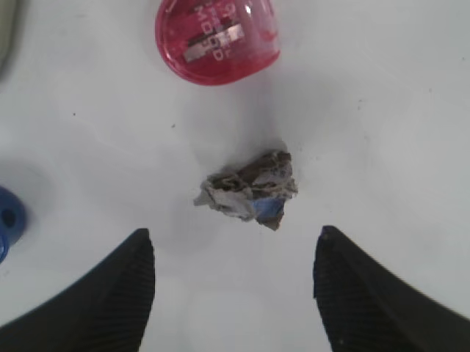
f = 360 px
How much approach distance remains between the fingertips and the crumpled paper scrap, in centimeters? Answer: 1.9
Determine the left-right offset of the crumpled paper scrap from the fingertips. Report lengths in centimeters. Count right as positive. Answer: +0.6
